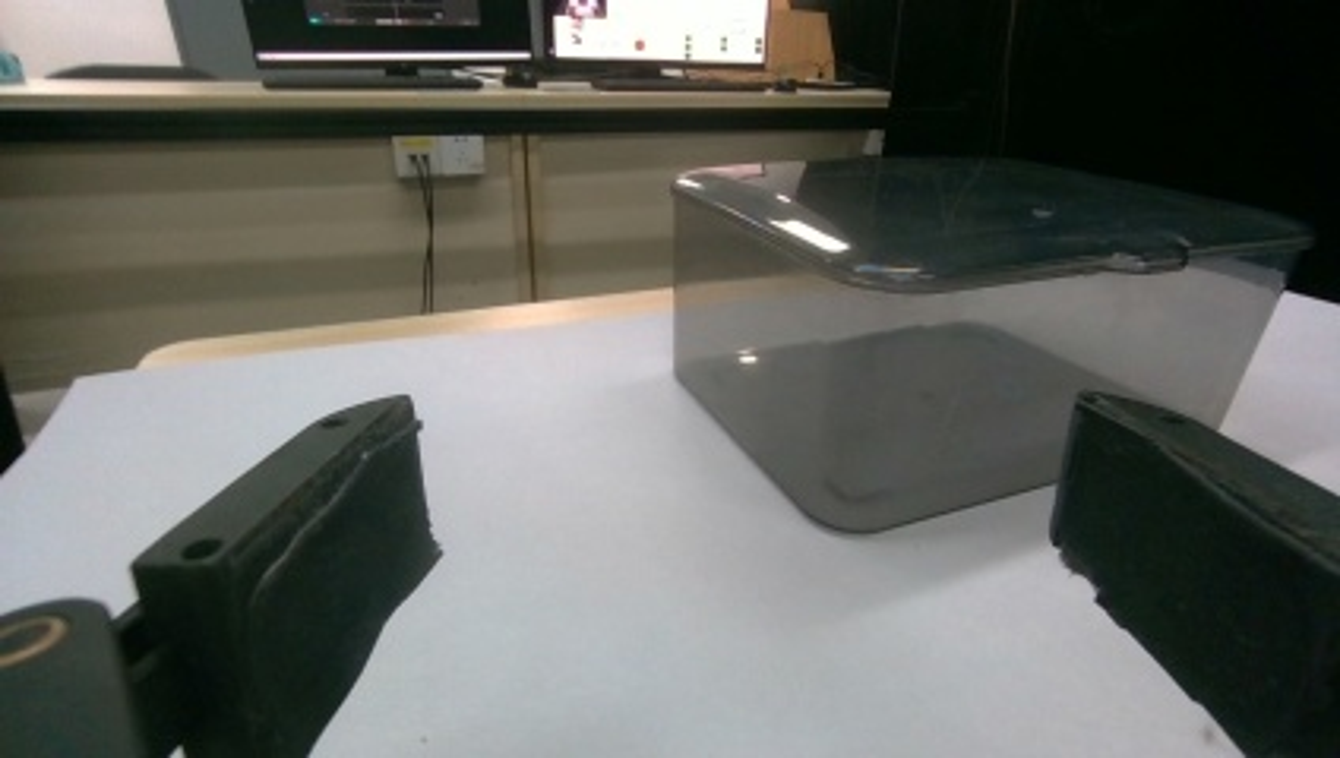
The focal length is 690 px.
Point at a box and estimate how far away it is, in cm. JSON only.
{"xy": [962, 333], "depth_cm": 22.2}
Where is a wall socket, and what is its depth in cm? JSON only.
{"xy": [437, 153], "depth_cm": 133.1}
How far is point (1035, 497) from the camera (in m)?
0.275
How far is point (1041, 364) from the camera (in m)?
0.245
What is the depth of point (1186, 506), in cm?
7.2
